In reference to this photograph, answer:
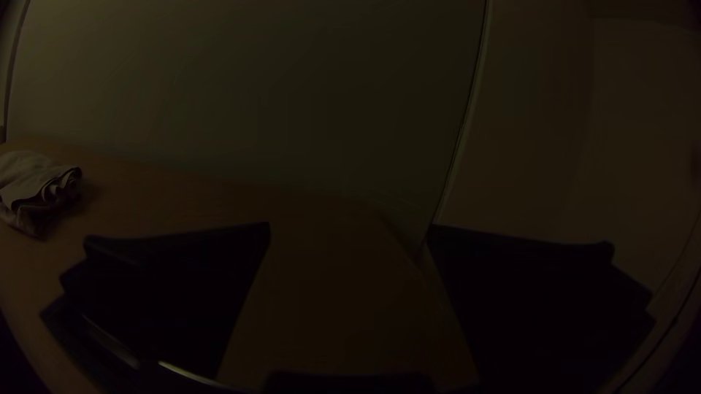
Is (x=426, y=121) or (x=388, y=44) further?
(x=426, y=121)

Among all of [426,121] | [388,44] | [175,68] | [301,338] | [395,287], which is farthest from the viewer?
[426,121]

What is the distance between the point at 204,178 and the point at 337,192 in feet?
1.070

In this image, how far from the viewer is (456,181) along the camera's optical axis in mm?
746

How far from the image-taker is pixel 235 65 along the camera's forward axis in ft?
1.598

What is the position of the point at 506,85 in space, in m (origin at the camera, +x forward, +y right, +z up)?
(0.634, 0.484, 0.252)

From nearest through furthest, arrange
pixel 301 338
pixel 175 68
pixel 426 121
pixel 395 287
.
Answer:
pixel 301 338, pixel 395 287, pixel 175 68, pixel 426 121

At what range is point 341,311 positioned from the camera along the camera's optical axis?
0.241m

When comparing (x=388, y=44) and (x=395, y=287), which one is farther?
(x=388, y=44)

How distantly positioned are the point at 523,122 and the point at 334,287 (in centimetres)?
71.0

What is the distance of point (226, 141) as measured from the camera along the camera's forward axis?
1.717ft

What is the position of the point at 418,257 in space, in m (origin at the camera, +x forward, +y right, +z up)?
(0.774, 0.229, -0.304)

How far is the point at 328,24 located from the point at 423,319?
0.596m

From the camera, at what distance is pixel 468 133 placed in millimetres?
703

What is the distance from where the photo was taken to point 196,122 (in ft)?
1.616

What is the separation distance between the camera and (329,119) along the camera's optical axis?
0.579m

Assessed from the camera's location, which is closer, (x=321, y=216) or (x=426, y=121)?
(x=321, y=216)

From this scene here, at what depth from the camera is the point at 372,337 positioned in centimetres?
21.1

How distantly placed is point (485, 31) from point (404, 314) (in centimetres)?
79.2

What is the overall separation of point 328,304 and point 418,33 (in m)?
0.639

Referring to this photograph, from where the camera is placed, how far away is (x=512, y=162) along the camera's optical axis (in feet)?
2.162

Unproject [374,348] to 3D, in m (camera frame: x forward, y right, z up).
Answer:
(0.197, 0.025, -0.178)

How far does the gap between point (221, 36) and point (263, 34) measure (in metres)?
0.099
